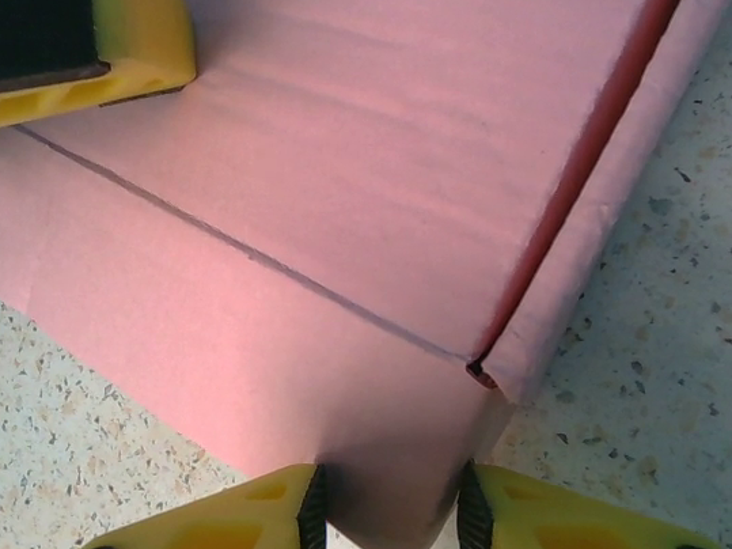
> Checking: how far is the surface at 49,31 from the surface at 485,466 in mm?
That's roughly 90 millimetres.
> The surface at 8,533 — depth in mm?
167 millimetres.
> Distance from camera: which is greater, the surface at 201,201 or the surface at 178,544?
The surface at 201,201 is the more distant one.
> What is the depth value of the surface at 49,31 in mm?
It's 75 millimetres away.
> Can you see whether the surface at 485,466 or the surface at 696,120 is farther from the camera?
I think the surface at 696,120.
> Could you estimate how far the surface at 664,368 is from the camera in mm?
Roughly 100 millimetres from the viewpoint.
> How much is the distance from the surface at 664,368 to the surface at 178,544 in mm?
I'd say 89 millimetres.
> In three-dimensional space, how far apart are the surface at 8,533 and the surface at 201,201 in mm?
Roughly 138 millimetres.
